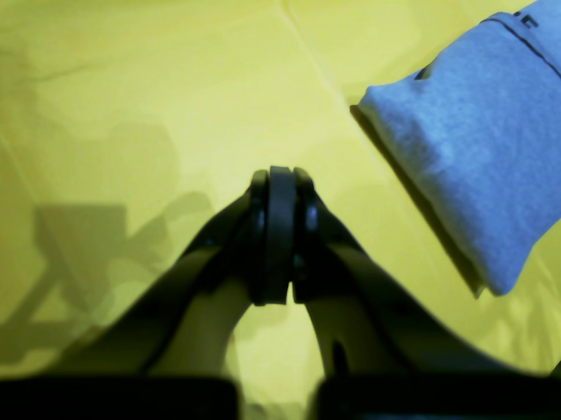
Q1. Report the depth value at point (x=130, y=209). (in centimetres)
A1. Approx. 19.5 centimetres

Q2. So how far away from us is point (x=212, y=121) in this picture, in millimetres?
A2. Approx. 223 millimetres

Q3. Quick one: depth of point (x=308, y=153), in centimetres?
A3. Approx. 23.9 centimetres

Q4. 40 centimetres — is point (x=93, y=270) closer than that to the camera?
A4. Yep

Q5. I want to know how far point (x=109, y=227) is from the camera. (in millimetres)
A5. Approx. 190 millimetres

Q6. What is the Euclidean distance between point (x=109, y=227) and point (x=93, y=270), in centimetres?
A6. Approx. 2.7 centimetres

